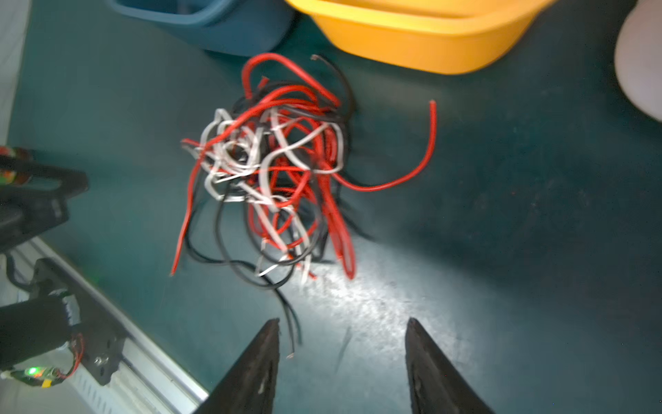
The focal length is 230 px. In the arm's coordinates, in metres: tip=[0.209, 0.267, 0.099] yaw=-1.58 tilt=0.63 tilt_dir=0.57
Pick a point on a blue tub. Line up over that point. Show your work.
Blue tub: at (242, 28)
Going straight down, the gripper lands at: (382, 275)
Error right in the image ≈ -0.091 m
Error up in the image ≈ 0.170 m
Image right, in the arm's axes = (cos(yaw), sin(yaw)) = (cos(-1.58), sin(-1.58)) = (-0.009, -1.000)
Image up, in the arm's axes = (-sin(yaw), cos(yaw)) = (1.000, -0.009)
Move = error right · image right + error up · image up = -0.091 · (-0.009, -1.000) + 0.170 · (1.000, -0.009) = (0.171, 0.089) m
Goal = tip + move = (0.209, 0.267) + (0.171, 0.089) = (0.380, 0.356) m
Distance to move = √(0.171² + 0.089²) = 0.193 m
Lined up already (within 0.02 m)? 0.193 ≥ 0.02, so no
